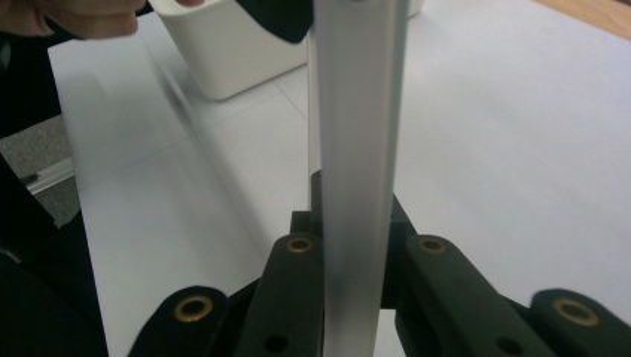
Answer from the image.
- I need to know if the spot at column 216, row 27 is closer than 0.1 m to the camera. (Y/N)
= N
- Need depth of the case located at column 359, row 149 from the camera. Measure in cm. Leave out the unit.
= 5.9
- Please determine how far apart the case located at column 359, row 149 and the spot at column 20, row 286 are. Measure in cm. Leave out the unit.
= 29.8
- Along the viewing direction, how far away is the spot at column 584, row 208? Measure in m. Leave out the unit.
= 0.219
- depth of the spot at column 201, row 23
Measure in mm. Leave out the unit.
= 247
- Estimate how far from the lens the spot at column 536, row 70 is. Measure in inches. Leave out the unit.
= 11.7
